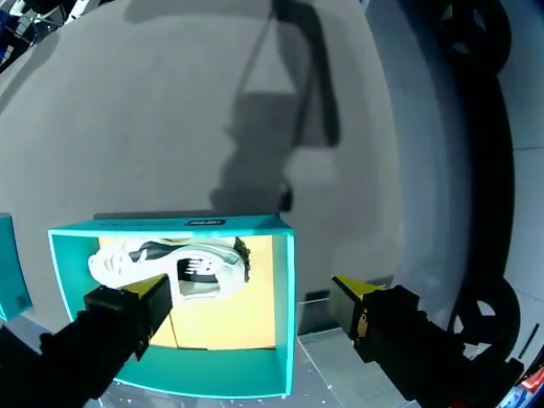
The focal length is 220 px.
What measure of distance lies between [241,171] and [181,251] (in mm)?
171

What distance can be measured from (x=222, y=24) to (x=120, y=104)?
0.885 ft

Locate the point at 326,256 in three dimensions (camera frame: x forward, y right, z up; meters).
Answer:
(0.406, 0.105, -0.101)

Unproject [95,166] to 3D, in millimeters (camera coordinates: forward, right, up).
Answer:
(338, -354, 73)

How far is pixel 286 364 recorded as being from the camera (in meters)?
0.27

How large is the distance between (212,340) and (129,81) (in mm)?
564

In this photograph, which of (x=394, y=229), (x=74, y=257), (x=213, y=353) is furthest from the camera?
(x=394, y=229)

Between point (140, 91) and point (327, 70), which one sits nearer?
point (140, 91)

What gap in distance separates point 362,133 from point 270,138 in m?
0.19

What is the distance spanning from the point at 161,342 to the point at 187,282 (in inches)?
8.30

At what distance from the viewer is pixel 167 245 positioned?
0.30 m

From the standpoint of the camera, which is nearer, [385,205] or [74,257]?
[74,257]

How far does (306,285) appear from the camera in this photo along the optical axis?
1.328ft

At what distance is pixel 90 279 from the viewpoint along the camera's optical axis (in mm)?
301

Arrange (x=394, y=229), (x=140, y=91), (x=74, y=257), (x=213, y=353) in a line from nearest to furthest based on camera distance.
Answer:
(x=74, y=257)
(x=140, y=91)
(x=213, y=353)
(x=394, y=229)

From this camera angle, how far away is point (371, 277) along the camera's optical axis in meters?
0.42

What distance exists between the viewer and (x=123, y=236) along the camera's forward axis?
22.6 cm

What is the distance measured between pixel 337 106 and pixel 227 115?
21.1 cm

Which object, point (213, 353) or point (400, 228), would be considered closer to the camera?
point (213, 353)

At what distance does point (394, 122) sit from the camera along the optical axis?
411 mm

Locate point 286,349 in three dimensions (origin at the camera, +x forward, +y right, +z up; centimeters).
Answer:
(27.8, 2.4, -21.8)

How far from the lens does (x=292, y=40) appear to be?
367 millimetres

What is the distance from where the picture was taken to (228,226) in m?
0.27
